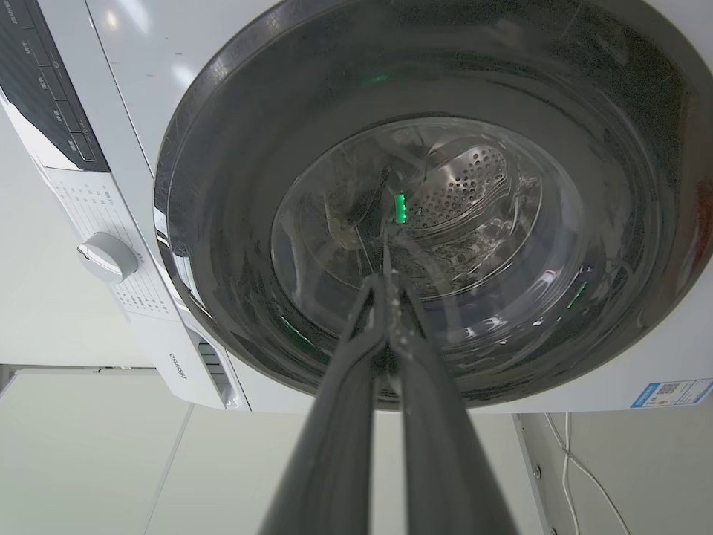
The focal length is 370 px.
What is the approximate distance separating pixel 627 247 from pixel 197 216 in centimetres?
36.5

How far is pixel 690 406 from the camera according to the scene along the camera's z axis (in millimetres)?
568

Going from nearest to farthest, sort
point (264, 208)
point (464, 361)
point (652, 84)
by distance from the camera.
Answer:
point (652, 84) < point (264, 208) < point (464, 361)

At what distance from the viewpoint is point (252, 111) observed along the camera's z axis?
24.9 centimetres

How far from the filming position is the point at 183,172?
0.930ft

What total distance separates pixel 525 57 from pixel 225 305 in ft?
1.073

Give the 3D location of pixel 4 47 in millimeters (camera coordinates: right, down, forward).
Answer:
(-294, -183, 304)

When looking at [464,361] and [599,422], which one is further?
[599,422]

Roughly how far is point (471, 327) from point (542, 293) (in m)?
0.099

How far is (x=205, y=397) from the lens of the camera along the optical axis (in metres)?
0.547

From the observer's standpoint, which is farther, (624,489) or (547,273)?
(624,489)

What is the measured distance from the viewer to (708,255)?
29.8cm

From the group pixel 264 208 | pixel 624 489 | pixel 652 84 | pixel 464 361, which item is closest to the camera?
pixel 652 84

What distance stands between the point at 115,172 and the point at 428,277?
13.20 inches

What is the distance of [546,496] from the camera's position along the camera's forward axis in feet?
3.706

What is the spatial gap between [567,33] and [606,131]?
0.247 ft

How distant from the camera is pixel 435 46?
0.213 m

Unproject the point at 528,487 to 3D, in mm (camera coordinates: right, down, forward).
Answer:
(608, 783, 1247)

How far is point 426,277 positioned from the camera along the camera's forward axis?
426 millimetres

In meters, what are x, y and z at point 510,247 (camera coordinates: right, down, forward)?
(0.165, -0.022, 0.382)

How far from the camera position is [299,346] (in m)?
0.425

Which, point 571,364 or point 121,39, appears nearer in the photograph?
point 121,39

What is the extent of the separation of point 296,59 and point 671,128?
0.260 m
